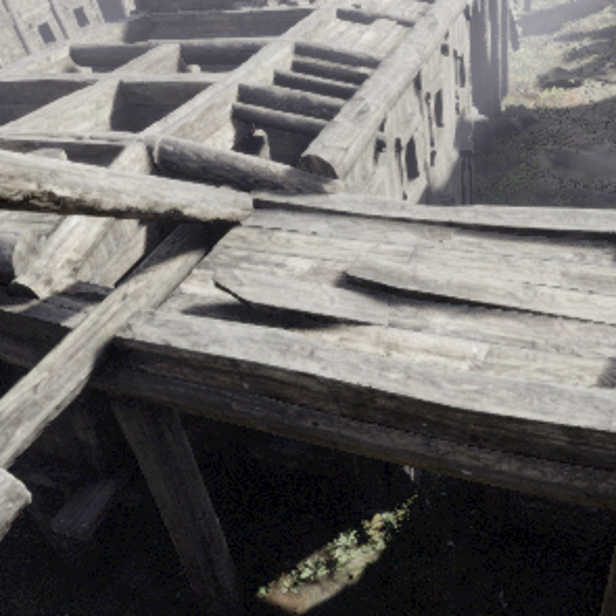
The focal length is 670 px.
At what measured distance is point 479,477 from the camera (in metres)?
5.07

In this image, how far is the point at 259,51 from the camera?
1097 centimetres

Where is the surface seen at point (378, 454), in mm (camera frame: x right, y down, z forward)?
(576, 1138, 5364)

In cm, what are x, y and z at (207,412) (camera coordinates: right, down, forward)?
(-86, 89, 600)

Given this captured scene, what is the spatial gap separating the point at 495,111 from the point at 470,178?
6.43m

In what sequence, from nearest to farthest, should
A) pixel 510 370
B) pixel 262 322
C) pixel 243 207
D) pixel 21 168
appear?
pixel 21 168 → pixel 510 370 → pixel 262 322 → pixel 243 207

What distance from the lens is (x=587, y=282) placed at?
18.8 ft

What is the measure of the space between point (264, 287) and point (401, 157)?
511cm

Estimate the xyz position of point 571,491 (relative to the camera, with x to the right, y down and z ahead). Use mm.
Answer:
(1889, 1296, 4783)

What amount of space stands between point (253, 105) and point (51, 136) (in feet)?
9.31

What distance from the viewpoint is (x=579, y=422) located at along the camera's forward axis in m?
4.44

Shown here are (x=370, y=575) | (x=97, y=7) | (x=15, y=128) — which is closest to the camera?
(x=15, y=128)

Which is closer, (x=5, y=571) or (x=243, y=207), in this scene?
(x=243, y=207)

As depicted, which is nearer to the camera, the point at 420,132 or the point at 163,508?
the point at 163,508

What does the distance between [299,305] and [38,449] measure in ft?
14.2

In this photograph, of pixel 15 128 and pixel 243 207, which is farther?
pixel 15 128

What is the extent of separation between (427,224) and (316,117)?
3360 mm

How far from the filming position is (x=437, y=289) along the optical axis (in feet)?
19.2

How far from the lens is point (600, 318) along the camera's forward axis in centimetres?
534

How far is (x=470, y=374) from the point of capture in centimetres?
494

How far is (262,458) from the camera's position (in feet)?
34.7

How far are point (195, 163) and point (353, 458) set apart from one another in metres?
4.88

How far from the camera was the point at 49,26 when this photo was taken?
2872 cm
